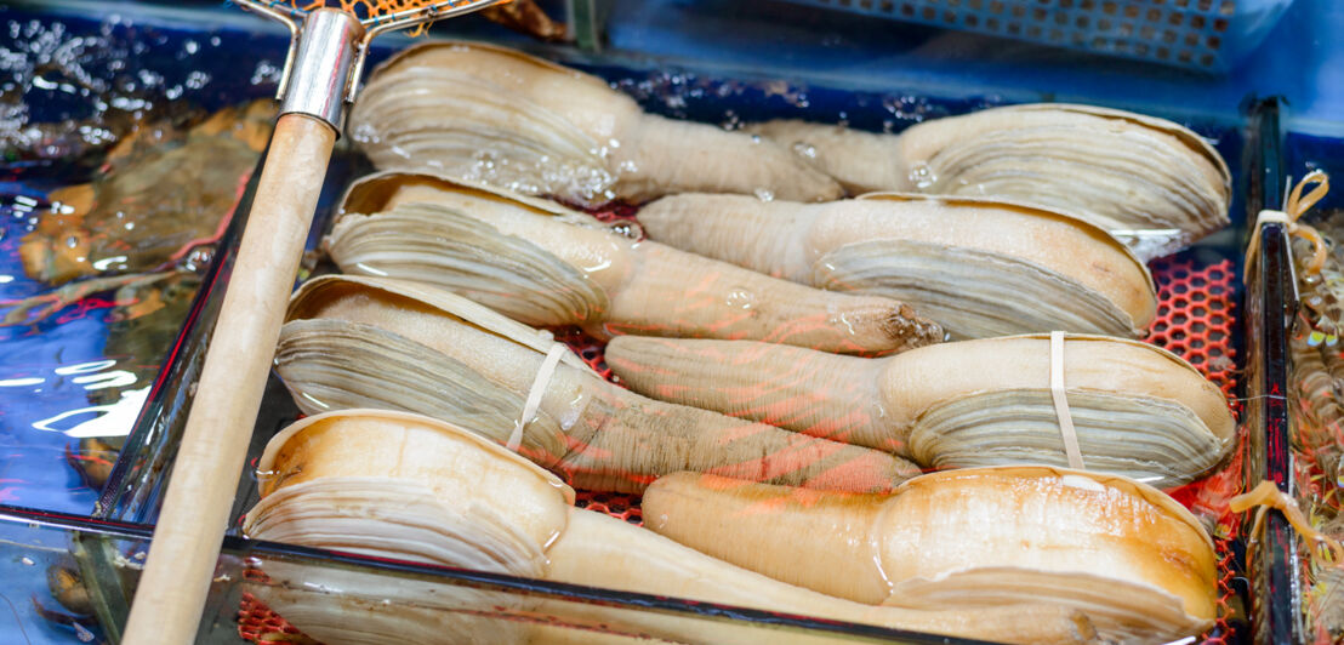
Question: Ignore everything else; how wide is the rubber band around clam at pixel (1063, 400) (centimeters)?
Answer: around 0.7 cm

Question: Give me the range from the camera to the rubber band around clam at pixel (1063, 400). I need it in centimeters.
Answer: around 75.6 cm

